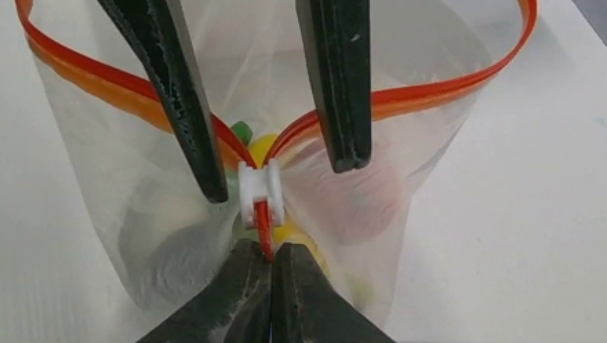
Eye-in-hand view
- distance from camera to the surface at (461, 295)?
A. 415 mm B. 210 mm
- A.
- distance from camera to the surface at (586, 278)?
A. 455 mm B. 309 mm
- A.
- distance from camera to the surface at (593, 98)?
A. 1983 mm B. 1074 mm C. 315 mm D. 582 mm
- D.
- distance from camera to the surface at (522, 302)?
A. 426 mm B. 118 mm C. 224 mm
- A.
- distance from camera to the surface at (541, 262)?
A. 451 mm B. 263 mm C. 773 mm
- A.
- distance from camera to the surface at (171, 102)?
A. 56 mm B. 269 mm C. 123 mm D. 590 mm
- C.
